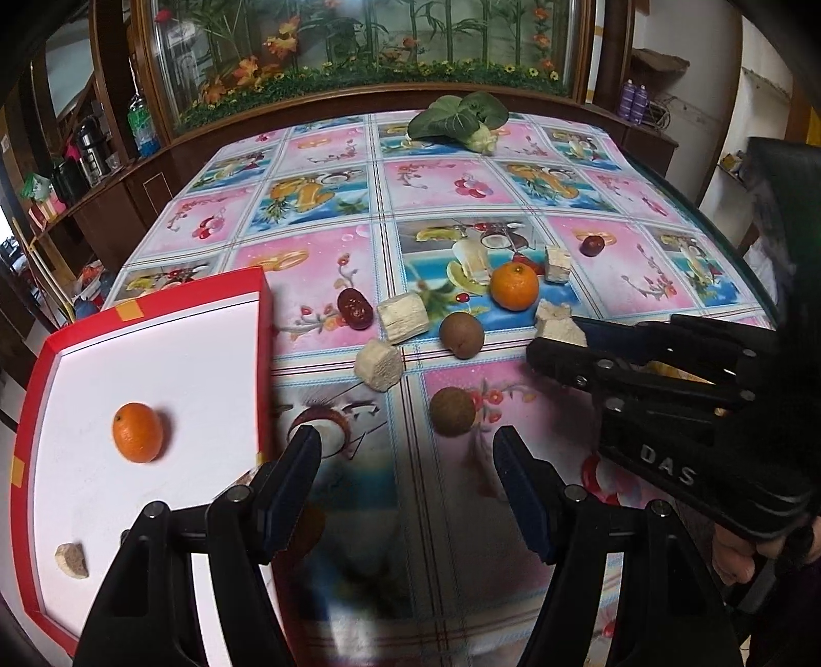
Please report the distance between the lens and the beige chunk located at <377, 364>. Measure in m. 0.152 m
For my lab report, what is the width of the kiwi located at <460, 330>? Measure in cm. 2.5 cm
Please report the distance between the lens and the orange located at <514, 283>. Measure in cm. 18.2 cm
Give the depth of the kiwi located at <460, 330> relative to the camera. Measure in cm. 16.4 cm
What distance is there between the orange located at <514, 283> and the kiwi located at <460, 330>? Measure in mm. 51 mm
